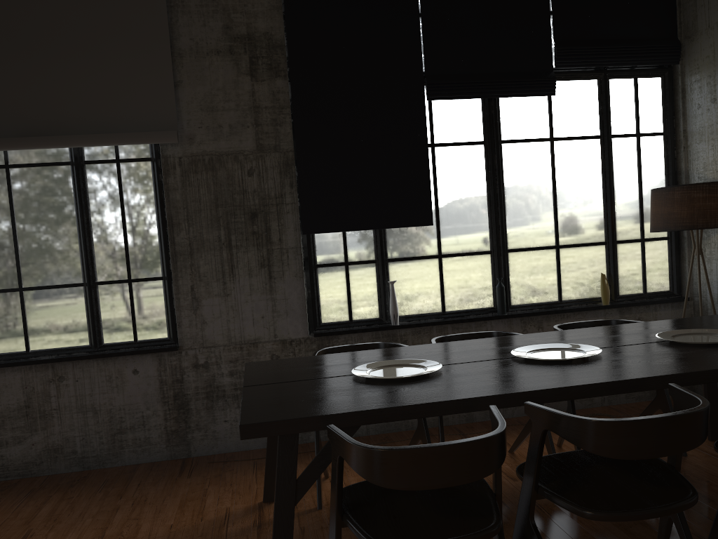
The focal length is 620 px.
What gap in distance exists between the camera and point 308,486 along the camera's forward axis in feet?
9.48

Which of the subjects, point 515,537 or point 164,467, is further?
point 164,467

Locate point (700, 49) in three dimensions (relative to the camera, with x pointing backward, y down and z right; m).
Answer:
(-5.83, -2.25, 3.20)

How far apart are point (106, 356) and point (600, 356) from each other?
3931 mm

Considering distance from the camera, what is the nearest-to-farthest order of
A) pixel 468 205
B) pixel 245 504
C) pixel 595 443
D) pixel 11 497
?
pixel 595 443
pixel 245 504
pixel 11 497
pixel 468 205

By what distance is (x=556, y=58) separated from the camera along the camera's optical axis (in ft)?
19.1

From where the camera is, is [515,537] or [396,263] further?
[396,263]

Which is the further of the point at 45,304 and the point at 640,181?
the point at 640,181

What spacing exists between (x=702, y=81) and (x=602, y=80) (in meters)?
0.89

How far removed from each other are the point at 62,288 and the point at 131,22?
2.32 m

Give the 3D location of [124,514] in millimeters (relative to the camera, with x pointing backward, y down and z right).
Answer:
(-4363, 1575, -1647)

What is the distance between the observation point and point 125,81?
5205 millimetres

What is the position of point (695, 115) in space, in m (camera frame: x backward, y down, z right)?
(-5.96, -1.67, 3.23)

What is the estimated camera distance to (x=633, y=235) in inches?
244

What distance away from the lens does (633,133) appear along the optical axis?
20.1 ft

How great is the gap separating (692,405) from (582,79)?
13.8 feet

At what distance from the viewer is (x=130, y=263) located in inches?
213

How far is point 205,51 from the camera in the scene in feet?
17.5

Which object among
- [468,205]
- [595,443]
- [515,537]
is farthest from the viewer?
[468,205]

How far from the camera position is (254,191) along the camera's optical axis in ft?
17.9

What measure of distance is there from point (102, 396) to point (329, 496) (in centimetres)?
228

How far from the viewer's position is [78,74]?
5141 mm

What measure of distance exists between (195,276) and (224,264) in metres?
0.26
